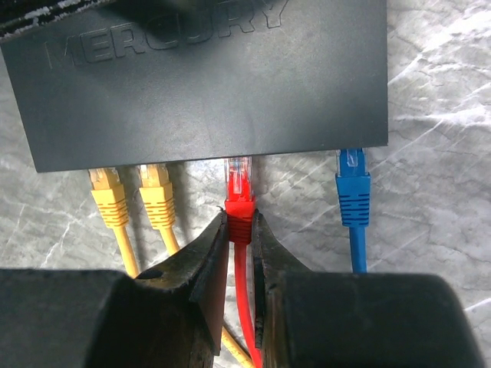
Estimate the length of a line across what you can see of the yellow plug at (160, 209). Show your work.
Physical span ≈ 1.3 cm
Endpoints: (147, 211), (173, 208)
Span in the image = √((173 - 147)² + (211 - 208)²) = 26 px
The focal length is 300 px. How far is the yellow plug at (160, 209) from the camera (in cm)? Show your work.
Distance = focal length × physical span / span in the image = 300 × 1.3 / 26 = 15.0 cm
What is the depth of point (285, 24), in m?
0.10
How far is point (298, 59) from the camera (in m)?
0.10
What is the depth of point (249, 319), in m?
0.16
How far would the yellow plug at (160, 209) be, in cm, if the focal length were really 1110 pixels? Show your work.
Distance = focal length × physical span / span in the image = 1110 × 1.3 / 26 = 55.5 cm
